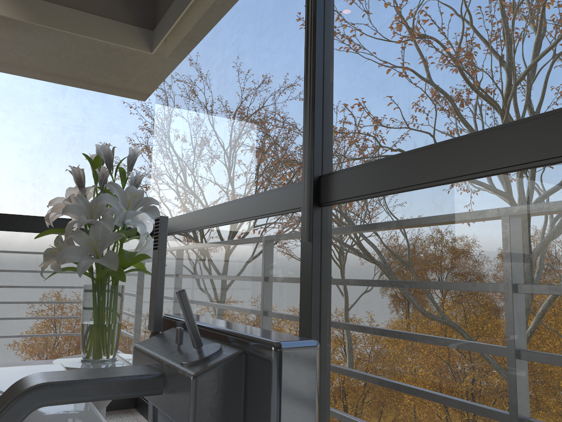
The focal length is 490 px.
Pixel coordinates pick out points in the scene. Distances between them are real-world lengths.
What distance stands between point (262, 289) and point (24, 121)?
2.99 metres

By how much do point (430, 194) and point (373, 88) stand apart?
77cm

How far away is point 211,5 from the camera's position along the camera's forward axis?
6561mm

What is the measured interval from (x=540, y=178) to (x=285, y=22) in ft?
43.6

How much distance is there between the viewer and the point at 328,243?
457 centimetres

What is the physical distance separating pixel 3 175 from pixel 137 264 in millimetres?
3584

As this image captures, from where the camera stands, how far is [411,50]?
112 inches

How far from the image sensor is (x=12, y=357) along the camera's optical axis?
4.46 m

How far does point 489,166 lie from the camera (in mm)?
938

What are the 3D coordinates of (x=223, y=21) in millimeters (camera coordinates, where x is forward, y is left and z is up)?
(4278, 509, 1619)

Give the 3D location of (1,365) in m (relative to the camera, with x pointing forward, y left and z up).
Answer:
(7.32, 4.19, -2.40)

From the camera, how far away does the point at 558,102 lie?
2353 millimetres

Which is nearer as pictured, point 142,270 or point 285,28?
point 142,270

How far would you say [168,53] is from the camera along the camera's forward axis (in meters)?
7.41

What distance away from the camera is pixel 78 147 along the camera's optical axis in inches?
210

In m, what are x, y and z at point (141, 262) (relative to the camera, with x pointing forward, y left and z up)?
(1.96, 0.56, -0.23)

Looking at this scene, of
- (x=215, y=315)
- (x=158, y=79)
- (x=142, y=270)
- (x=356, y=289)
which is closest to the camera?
(x=142, y=270)

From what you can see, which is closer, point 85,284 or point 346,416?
point 85,284

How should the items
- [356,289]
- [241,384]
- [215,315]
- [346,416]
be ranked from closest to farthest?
[241,384]
[356,289]
[346,416]
[215,315]

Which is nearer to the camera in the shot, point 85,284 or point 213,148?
point 85,284

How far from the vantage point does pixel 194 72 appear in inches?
178

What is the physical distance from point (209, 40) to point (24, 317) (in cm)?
581

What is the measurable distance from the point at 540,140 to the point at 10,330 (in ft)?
16.0
